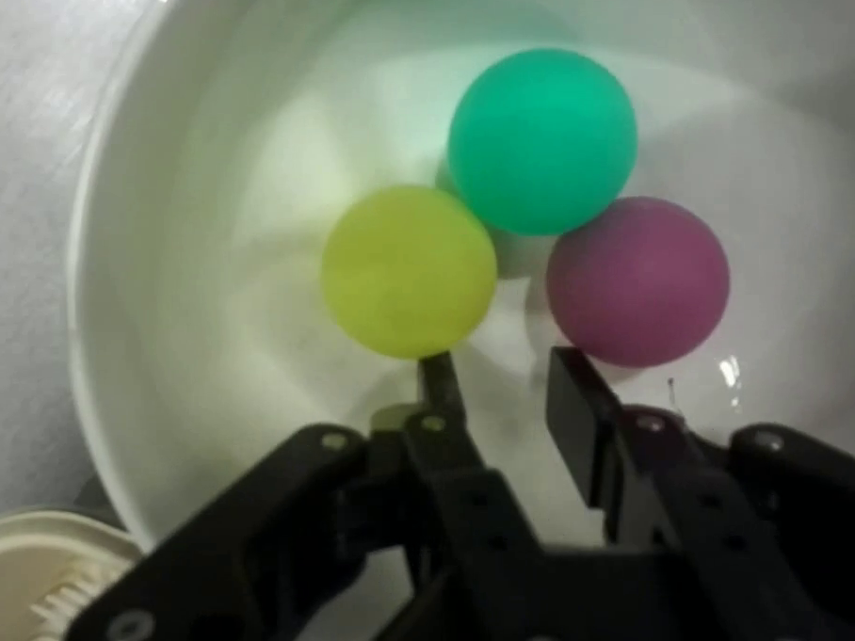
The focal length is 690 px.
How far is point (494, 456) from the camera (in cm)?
18.5
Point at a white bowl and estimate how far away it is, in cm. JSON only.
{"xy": [302, 63], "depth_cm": 14.7}
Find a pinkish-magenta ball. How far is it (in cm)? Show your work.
Location: (637, 267)
Opposite edges: (596, 218), (686, 354)
Size in the image = √((686 − 596)² + (354 − 218)²) = 163 px
True size ≈ 3.4 cm
Distance = focal length × true size ÷ size in the image = 690 × 3.4 ÷ 163 = 14.4 cm
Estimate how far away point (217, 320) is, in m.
0.157
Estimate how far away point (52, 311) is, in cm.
19.3
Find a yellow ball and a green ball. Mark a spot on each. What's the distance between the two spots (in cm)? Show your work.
Yellow ball: pixel (411, 258), depth ≈ 14.8 cm
Green ball: pixel (544, 136), depth ≈ 12.9 cm
Offset in the image plane ≈ 3.2 cm
Depth offset = 14.8 − 12.9 = 1.9 cm
Distance = √(offset in the image plane² + depth offset²) = √(3.2² + 1.9²) = 3.7 cm
